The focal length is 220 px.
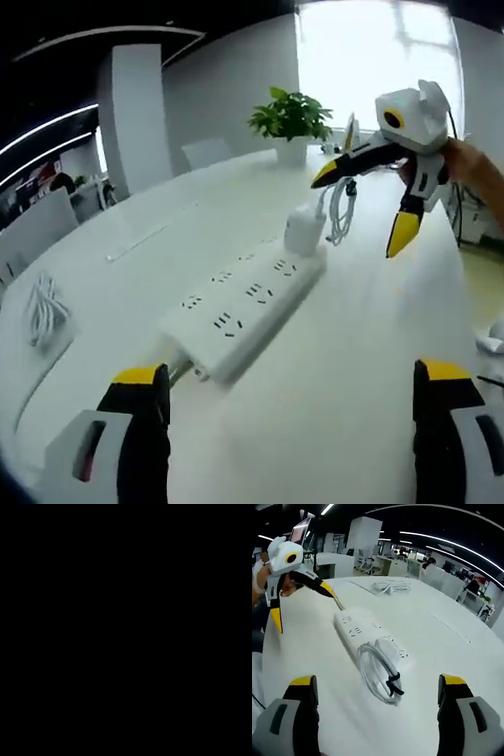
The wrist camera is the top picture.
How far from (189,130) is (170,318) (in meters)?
3.393

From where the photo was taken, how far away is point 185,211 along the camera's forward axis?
0.551 m

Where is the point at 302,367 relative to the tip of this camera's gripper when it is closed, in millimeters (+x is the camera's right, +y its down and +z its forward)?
(24, 40, 44)

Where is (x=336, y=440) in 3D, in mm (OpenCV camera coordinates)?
(53, 131, 104)

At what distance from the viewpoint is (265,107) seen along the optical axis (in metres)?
0.813

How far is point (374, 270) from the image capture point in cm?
25.2

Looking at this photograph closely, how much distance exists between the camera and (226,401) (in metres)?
0.148

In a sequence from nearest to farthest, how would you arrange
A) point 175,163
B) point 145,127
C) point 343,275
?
point 343,275, point 145,127, point 175,163

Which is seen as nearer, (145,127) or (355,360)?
(355,360)

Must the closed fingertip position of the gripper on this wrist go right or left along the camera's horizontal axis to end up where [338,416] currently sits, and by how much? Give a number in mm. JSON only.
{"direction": "right", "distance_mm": 42}

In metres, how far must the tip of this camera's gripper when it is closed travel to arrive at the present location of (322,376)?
0.067

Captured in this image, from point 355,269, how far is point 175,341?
22.5 cm

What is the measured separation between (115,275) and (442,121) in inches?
20.44

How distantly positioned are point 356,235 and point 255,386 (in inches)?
10.93

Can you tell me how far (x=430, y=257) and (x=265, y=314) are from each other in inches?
10.19

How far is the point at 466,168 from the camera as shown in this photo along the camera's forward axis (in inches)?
5.90

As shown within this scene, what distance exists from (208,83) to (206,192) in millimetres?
2721

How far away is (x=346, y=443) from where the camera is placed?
100mm

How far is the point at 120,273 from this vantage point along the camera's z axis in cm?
34.4

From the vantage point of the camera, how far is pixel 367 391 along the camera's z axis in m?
0.130

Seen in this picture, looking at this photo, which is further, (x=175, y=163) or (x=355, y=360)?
(x=175, y=163)

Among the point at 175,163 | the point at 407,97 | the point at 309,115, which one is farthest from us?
the point at 175,163

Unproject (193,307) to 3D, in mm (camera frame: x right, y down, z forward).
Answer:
(-57, 53, 203)

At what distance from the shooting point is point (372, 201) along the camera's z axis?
45.7 cm

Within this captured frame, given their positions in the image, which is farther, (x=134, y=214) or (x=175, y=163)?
(x=175, y=163)

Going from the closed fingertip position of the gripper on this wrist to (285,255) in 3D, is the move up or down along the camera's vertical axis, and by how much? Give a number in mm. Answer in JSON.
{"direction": "up", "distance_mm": 52}

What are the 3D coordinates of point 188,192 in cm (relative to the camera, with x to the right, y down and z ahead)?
(-22.1, -20.1, 72.2)
